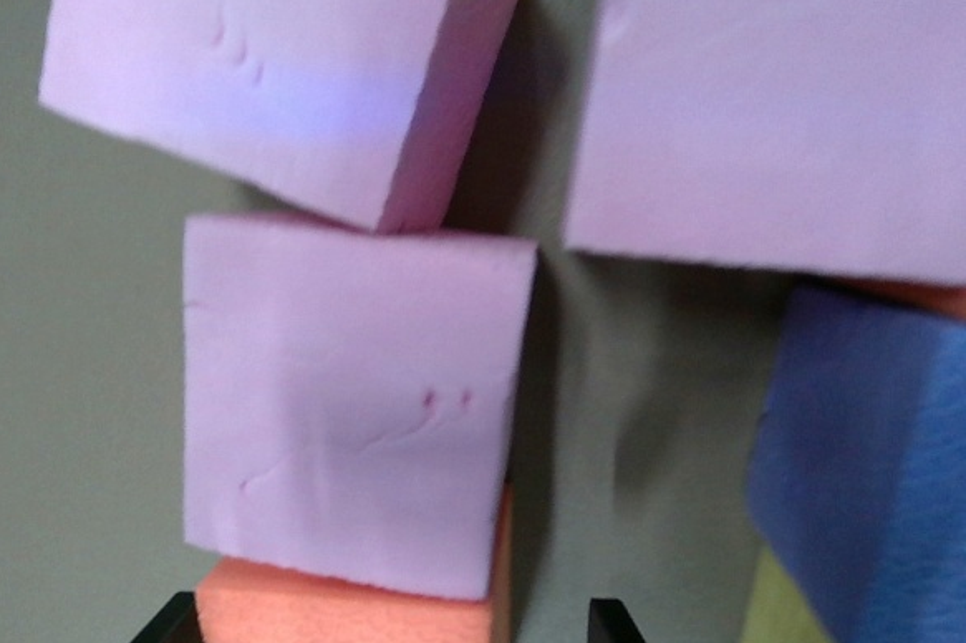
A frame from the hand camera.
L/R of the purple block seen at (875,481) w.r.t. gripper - Right
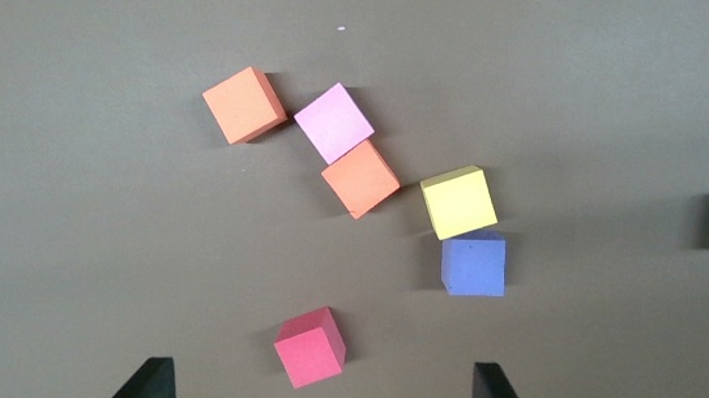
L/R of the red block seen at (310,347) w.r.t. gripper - Left
